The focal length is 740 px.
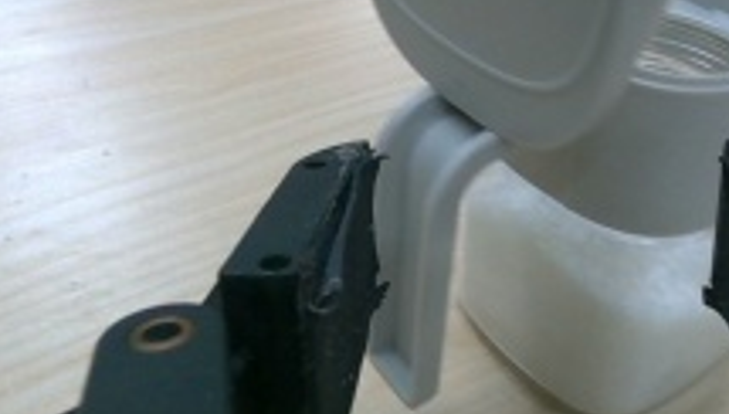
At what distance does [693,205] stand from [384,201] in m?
0.062

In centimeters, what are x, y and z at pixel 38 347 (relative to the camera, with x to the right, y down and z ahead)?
(-8.8, 3.8, 22.3)

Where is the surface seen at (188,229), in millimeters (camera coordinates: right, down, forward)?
(-57, 7, 258)

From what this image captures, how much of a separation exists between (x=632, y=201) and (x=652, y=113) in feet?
0.067

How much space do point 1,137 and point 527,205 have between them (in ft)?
0.732

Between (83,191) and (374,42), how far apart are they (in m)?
0.149

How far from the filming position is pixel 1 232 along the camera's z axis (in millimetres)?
262

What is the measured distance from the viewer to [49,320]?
23.0 cm

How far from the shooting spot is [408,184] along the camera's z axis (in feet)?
0.484

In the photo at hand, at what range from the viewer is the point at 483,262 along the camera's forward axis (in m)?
0.195

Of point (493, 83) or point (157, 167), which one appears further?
point (157, 167)

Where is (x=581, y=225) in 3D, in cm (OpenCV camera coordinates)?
(4.7, 0.4, 15.4)

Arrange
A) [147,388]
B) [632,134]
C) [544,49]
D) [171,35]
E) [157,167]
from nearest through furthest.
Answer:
[147,388], [544,49], [632,134], [157,167], [171,35]

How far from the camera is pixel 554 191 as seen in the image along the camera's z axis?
0.497ft

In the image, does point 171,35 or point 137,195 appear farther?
point 171,35

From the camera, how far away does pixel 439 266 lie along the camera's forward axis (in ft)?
0.485

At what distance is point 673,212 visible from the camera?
0.139 metres

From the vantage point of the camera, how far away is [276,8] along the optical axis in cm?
39.1

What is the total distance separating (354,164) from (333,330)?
0.084 ft

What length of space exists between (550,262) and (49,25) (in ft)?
0.999

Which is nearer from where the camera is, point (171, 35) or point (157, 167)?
point (157, 167)

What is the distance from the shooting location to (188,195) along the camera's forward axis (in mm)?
272

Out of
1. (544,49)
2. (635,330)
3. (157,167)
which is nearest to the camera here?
(544,49)
